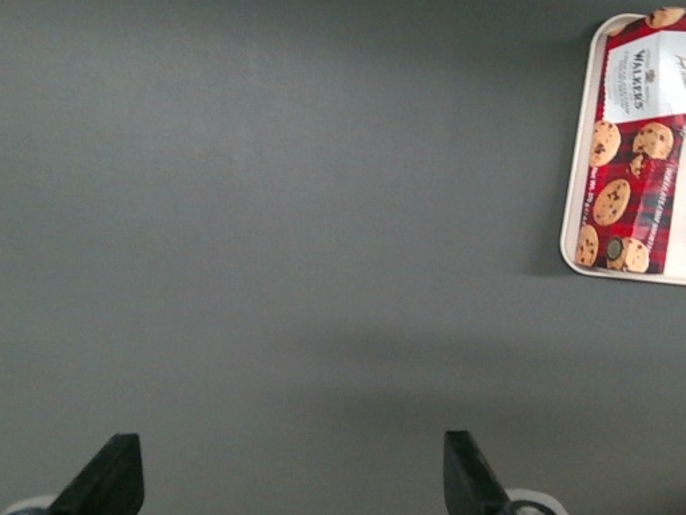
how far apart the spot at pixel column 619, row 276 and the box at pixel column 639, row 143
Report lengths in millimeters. 149 mm.
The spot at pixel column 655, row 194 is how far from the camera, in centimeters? 47.1 cm.
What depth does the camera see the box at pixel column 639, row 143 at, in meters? 0.490 m.
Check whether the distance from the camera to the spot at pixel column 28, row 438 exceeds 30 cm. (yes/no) Yes.
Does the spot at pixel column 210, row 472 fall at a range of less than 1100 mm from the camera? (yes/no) Yes.
